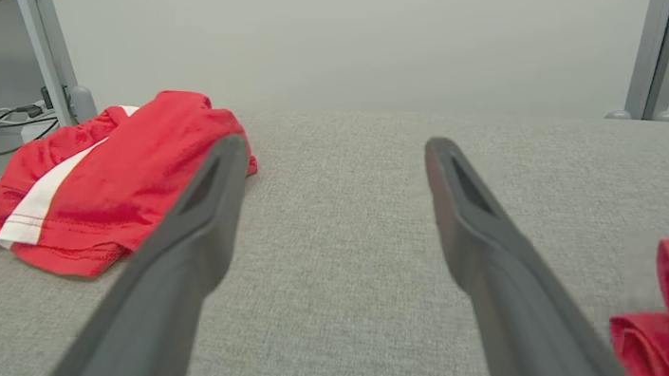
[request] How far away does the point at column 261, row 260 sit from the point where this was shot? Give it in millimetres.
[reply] The point at column 261, row 260 sits about 286 mm away.
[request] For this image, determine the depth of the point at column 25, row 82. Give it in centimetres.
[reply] Around 155.7 cm.
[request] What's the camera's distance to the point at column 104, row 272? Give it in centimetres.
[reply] The point at column 104, row 272 sits about 29.3 cm away.
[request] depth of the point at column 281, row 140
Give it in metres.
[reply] Depth: 0.417 m.
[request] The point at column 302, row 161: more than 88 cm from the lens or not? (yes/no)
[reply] no
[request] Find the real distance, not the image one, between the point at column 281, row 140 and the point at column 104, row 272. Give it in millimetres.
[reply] Roughly 180 mm in a straight line.
